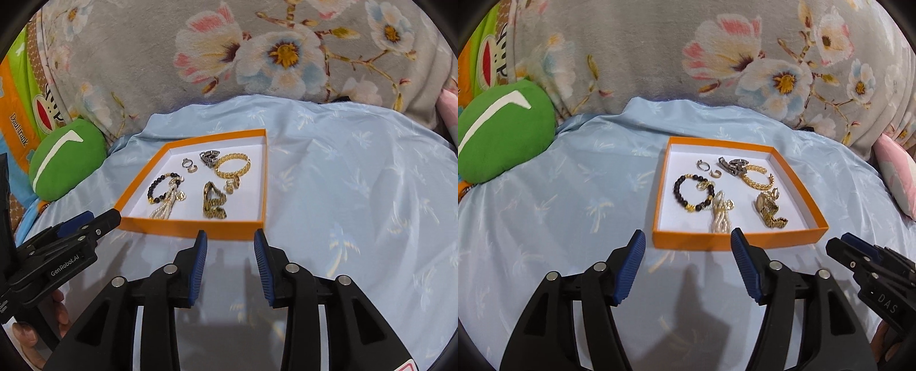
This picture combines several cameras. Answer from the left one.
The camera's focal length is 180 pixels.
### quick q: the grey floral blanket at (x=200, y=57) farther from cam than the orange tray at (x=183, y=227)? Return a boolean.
True

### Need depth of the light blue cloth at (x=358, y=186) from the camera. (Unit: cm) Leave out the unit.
18.8

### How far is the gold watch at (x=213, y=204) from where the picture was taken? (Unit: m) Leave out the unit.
0.213

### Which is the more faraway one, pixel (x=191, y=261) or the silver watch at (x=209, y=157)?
silver watch at (x=209, y=157)

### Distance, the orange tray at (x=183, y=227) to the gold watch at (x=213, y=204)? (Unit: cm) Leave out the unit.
5.1

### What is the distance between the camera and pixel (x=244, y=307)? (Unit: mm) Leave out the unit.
121

